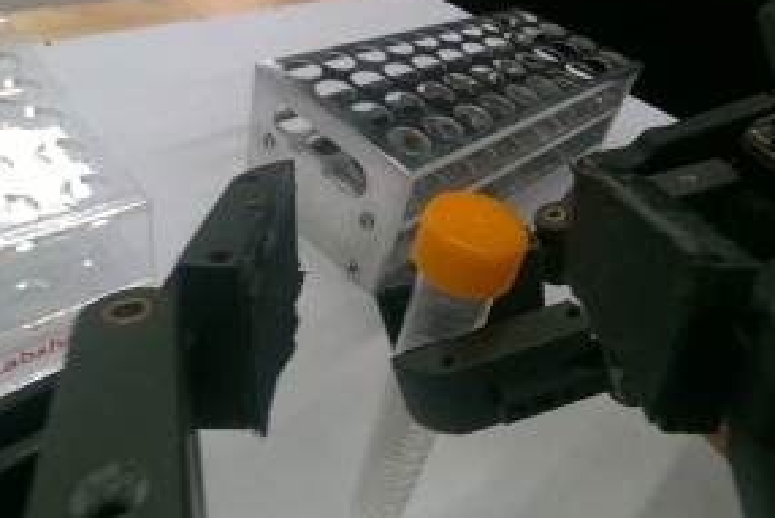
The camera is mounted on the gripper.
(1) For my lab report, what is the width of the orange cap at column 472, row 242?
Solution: Roughly 2.2 centimeters
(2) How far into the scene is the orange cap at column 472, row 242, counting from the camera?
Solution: Roughly 12.0 centimeters
